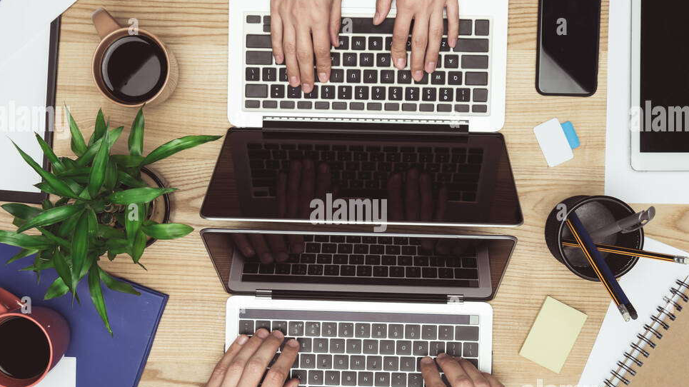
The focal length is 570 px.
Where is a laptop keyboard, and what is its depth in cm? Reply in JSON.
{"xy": [375, 73], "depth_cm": 62.9}
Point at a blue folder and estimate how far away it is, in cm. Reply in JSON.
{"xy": [87, 344], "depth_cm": 66.5}
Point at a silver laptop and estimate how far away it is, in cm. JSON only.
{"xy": [360, 338], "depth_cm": 64.8}
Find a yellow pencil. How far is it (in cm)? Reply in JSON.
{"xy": [635, 253], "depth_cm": 58.7}
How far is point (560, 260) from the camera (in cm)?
64.2
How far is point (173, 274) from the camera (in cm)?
66.3
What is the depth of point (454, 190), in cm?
62.5
